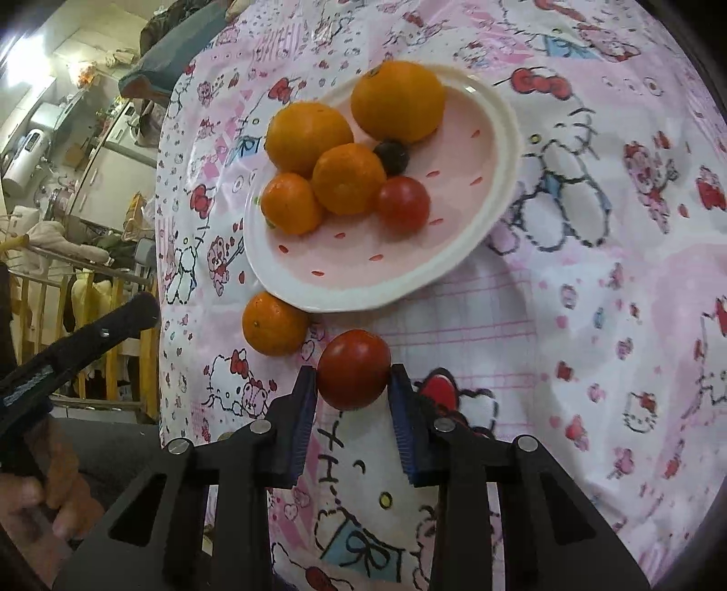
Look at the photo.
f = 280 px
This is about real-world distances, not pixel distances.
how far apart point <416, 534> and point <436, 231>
Around 159mm.

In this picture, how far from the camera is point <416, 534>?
Around 102mm.

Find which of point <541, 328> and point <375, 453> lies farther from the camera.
Point <375, 453>.

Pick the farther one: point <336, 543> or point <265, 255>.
Point <265, 255>.

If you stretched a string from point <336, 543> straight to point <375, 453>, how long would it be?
Around 66mm.

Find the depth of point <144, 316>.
Around 133mm.

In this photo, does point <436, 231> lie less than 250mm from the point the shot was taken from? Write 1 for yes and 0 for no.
1

